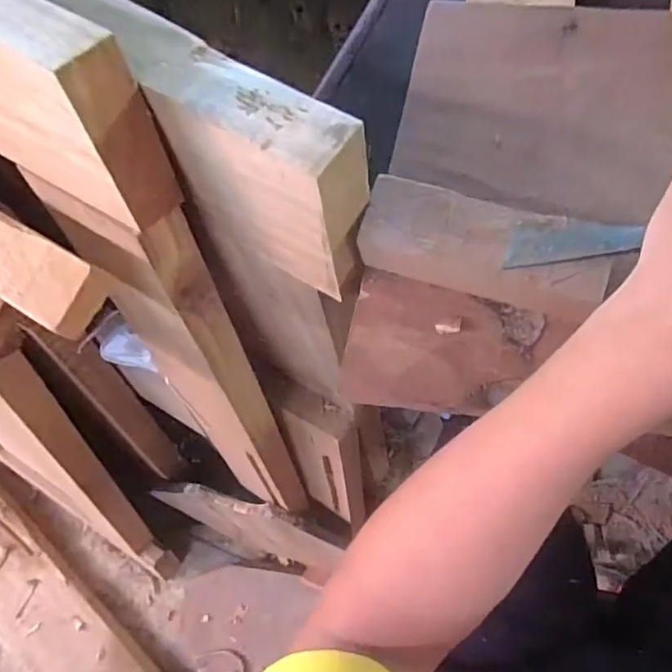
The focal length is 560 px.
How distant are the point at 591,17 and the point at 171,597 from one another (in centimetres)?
102.3

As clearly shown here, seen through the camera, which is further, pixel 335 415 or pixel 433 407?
pixel 335 415

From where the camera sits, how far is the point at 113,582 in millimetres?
1014

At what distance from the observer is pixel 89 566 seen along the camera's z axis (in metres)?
1.029

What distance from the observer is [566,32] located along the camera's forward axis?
1.182 feet

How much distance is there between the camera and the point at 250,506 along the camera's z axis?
0.782 m

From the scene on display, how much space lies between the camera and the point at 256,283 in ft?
1.383

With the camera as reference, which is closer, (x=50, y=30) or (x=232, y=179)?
(x=50, y=30)

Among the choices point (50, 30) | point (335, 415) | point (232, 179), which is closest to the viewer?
point (50, 30)

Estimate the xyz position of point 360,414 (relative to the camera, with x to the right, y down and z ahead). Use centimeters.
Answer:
(2.7, 8.3, 56.5)

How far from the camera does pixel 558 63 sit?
354mm

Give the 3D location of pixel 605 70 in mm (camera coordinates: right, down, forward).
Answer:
(165, -157, 348)

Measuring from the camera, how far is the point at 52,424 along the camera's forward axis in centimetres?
66.9

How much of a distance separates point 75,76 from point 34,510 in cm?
107.2

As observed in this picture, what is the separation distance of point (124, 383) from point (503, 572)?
55.6 cm

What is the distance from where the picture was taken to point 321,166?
263 millimetres

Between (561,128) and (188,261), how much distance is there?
9.52 inches

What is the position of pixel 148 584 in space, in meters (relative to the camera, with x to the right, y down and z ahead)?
(-0.335, 0.458, 1.017)

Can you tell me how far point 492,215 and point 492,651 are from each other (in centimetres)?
32.1

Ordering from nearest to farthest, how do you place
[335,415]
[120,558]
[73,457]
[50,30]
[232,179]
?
[50,30] → [232,179] → [335,415] → [73,457] → [120,558]

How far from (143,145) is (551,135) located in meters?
0.224

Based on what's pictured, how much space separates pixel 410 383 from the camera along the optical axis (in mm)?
308

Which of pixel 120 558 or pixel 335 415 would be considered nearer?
pixel 335 415
